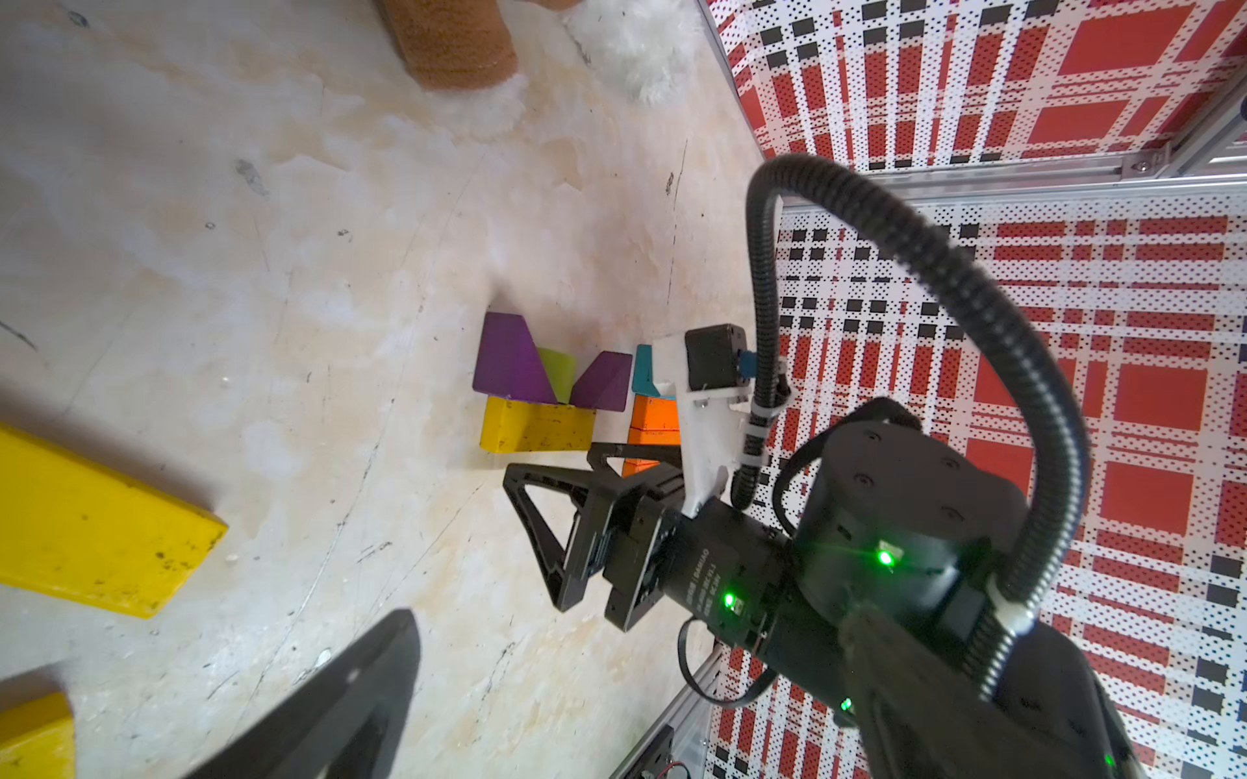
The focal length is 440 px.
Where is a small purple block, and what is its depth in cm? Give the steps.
Location: (599, 391)
Endpoints: (597, 408), (605, 351)
Size in pixels = sqrt((605 - 597)**2 + (408 - 351)**2) = 58 px
Real size ~ 4.3 cm
Depth = focal length * real size / size in pixels = 440 * 4.3 / 58 = 32.6 cm
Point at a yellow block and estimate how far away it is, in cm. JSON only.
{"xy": [132, 558], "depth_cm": 13.0}
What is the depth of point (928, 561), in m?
0.139
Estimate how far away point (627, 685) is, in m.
0.457
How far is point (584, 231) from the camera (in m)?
0.302
